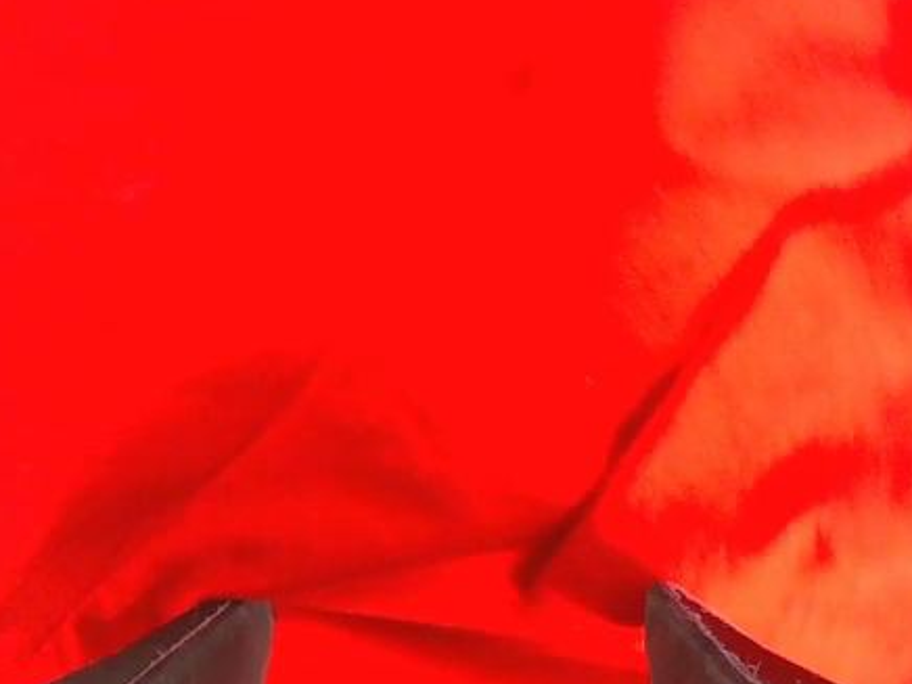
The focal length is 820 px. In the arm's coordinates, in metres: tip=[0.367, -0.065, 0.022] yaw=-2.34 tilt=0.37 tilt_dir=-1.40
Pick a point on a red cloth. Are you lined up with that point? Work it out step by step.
Red cloth: at (423, 300)
Going straight down, the gripper lands at: (453, 597)
Offset right in the image ≈ -0.003 m
Offset up in the image ≈ 0.054 m
Image right, in the arm's axes = (cos(yaw), sin(yaw)) = (cos(-2.34), sin(-2.34)) = (-0.696, -0.718)
Image up, in the arm's axes = (-sin(yaw), cos(yaw)) = (0.718, -0.696)
Move = offset right × image right + offset up × image up = -0.003 × (-0.696, -0.718) + 0.054 × (0.718, -0.696) = (0.041, -0.035) m
New position = tip + move = (0.367, -0.065) + (0.041, -0.035) = (0.408, -0.100) m
Distance to move = √(0.041² + (-0.035)²) = 0.054 m
Lined up (within 0.02 m)? 0.054 ≥ 0.02, so no
